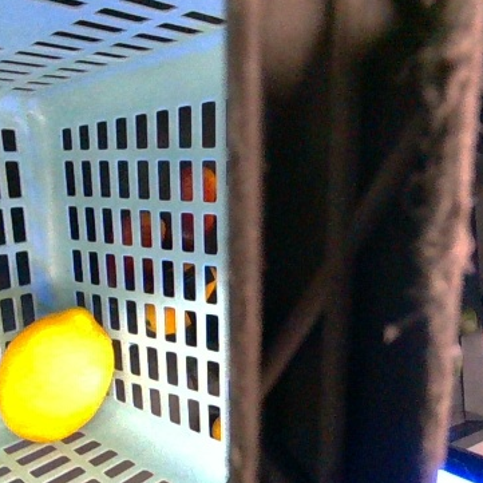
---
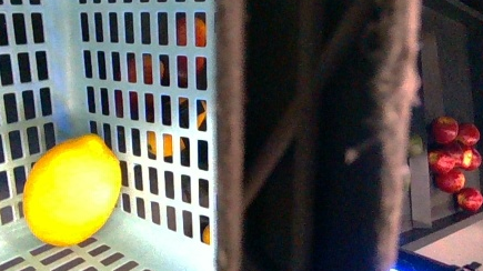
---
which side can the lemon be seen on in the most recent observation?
left
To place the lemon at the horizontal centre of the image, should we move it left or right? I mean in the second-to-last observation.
right
